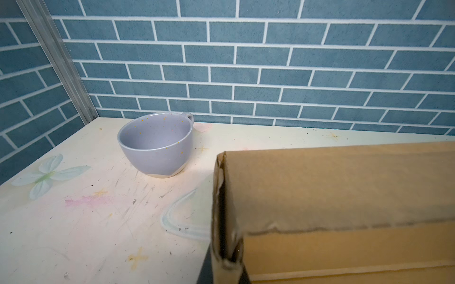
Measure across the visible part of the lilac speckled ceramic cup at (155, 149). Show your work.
Actual size ~ 12.3 cm
Endpoints: (155, 113), (155, 176)
Size in pixels = 176 - 113 = 63 px
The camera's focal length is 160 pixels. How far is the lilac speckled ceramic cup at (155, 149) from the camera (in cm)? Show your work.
Depth = focal length * actual size / size in pixels = 160 * 12.3 / 63 = 31.2 cm
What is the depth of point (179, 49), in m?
0.386
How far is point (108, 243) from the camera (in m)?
0.202
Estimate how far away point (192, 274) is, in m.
0.179
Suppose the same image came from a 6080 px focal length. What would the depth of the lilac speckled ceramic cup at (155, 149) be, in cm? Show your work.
Depth = focal length * actual size / size in pixels = 6080 * 12.3 / 63 = 1187.0 cm
